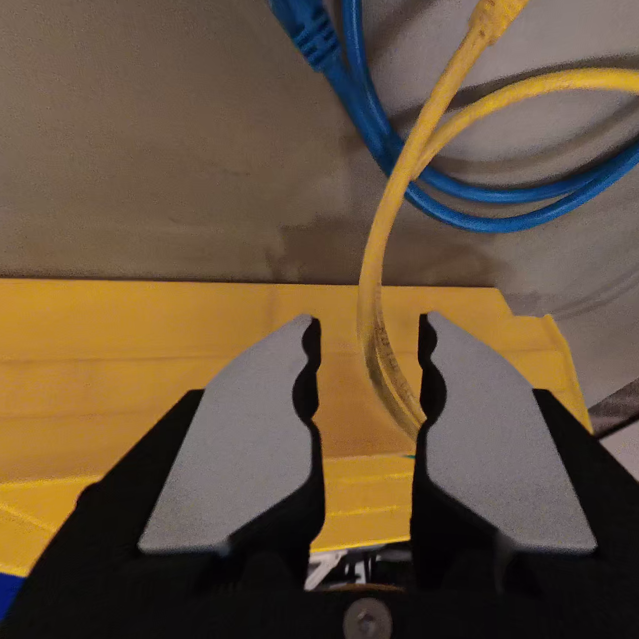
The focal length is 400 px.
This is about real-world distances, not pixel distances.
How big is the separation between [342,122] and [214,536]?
0.473 feet

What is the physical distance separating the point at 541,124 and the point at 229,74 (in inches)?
4.68

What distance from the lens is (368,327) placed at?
13.8cm

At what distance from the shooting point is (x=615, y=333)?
27.1 cm

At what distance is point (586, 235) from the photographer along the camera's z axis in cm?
19.8

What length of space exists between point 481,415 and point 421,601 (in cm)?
4.2

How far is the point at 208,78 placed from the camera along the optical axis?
14.5 cm

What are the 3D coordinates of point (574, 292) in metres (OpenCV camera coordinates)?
(0.164, -0.017, 0.234)

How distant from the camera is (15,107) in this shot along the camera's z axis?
0.500ft

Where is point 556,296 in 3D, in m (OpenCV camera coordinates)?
(0.153, -0.014, 0.236)

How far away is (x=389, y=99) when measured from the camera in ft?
0.489

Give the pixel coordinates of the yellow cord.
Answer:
[567, 79]

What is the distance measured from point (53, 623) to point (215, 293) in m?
0.161

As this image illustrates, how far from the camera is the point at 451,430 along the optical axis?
0.077 metres

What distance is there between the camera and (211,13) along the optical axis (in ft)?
0.432
